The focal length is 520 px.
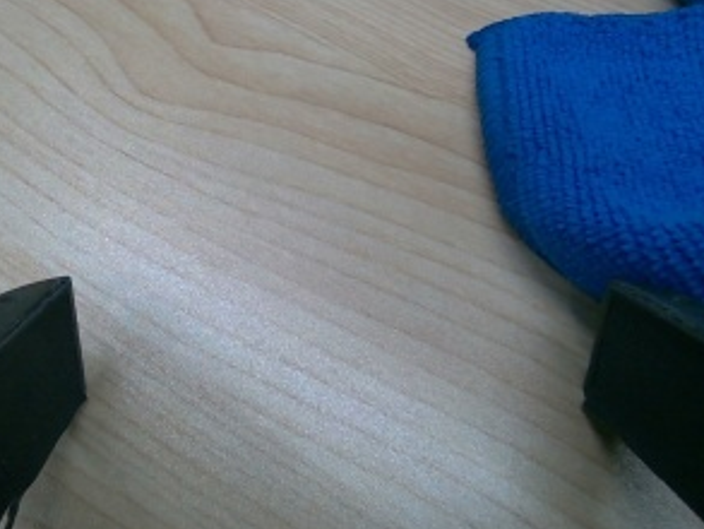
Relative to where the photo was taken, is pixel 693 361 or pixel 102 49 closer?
pixel 693 361

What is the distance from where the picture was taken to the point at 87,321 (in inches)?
3.86

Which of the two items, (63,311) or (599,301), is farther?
(599,301)

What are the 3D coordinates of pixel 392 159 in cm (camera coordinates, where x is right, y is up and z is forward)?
(0.9, 2.4, 12.2)

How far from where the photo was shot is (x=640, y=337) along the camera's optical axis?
78mm

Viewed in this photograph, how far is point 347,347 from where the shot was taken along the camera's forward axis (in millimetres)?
101

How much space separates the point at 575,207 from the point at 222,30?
9.9 cm

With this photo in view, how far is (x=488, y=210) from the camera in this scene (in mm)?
118

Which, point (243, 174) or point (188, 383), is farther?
point (243, 174)

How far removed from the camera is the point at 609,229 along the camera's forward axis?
0.089 metres

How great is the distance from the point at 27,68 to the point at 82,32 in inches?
0.70

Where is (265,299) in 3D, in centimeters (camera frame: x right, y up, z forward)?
(-1.7, -0.7, 10.4)

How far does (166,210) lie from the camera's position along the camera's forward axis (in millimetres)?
110

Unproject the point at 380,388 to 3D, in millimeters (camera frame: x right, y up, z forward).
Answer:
(5, -23, 98)

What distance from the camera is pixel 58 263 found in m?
0.102

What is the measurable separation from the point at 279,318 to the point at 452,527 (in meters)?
0.047

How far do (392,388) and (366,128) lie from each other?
0.061 m

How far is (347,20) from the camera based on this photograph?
0.141m

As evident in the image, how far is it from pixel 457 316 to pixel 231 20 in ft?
0.322

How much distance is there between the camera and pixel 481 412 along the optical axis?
0.099m

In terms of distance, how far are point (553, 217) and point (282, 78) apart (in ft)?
0.242

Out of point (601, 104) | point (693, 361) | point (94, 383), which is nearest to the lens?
point (693, 361)

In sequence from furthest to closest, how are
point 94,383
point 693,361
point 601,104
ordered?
point 601,104
point 94,383
point 693,361
